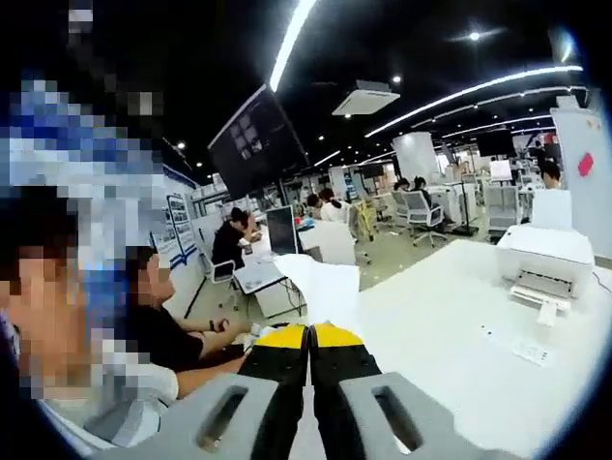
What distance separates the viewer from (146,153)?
2167 millimetres

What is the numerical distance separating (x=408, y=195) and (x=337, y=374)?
10.745ft

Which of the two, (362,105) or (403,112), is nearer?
(362,105)

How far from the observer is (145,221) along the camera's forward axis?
1958 millimetres

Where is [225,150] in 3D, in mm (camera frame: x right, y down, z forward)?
(-391, -387, 882)

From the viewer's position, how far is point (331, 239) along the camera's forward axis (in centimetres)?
222.6

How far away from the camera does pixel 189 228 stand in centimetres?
361.3

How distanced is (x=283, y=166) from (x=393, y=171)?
5118mm

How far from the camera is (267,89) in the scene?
1.890ft

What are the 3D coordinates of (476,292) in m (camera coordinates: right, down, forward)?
(0.565, 0.207, 0.473)

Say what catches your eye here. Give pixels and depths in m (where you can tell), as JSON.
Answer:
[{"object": "white sheet", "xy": [328, 289]}, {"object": "white printer", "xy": [544, 257]}, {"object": "small label strip", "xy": [525, 350]}, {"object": "white table", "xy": [451, 337], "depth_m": 0.365}]

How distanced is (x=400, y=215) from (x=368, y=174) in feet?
5.81

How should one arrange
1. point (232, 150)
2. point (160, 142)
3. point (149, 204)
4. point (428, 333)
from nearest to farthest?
1. point (428, 333)
2. point (232, 150)
3. point (149, 204)
4. point (160, 142)

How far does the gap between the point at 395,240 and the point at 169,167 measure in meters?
4.57

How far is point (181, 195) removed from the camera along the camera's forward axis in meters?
3.54

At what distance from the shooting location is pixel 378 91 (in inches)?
94.67

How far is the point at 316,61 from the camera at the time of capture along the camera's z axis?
1.91 metres

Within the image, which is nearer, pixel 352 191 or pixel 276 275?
pixel 276 275
